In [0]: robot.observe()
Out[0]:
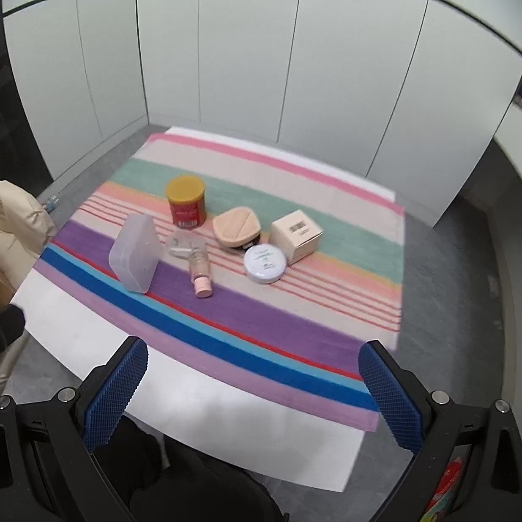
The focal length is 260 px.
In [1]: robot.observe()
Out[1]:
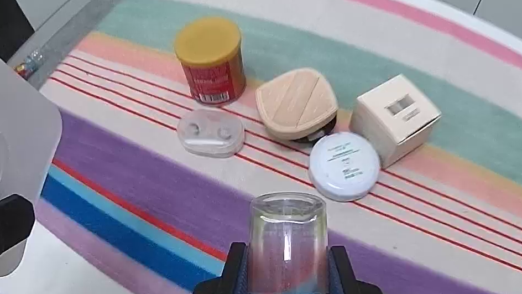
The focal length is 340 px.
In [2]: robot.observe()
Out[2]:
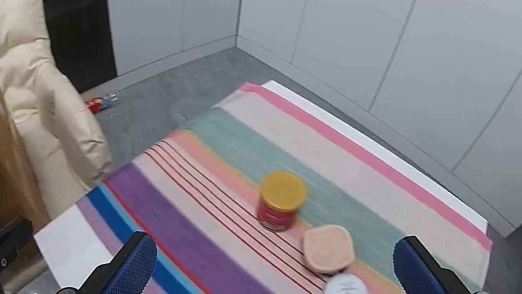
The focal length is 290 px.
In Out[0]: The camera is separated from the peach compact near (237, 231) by 345 millimeters.
